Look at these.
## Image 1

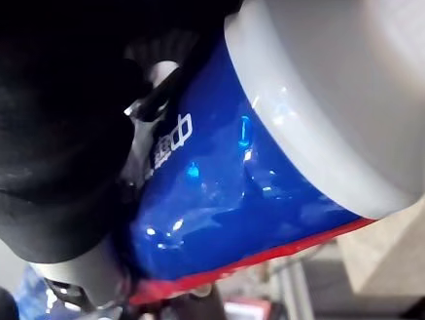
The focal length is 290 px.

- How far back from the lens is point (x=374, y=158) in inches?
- 2.2 inches
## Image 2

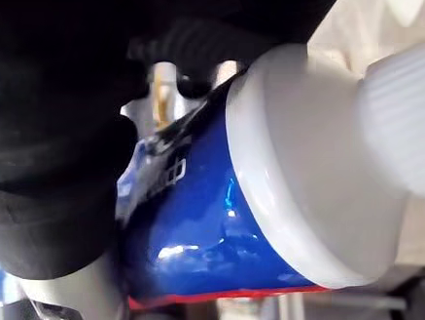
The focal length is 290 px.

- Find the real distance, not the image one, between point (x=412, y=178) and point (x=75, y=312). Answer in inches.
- 3.7 inches
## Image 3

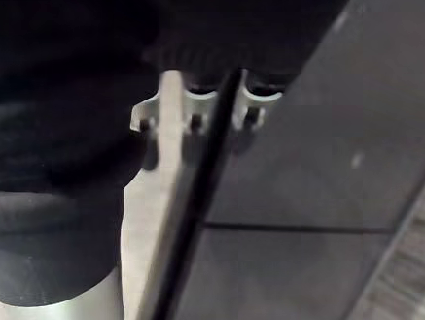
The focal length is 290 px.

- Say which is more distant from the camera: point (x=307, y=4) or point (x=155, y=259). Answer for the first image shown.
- Point (x=155, y=259)
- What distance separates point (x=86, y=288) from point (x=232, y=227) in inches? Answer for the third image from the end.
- 2.2 inches
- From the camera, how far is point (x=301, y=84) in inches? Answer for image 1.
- 2.2 inches
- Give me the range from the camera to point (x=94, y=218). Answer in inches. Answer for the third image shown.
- 2.6 inches
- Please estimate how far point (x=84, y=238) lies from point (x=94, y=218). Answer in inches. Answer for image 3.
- 0.2 inches
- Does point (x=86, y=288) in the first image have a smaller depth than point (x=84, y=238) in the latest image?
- No
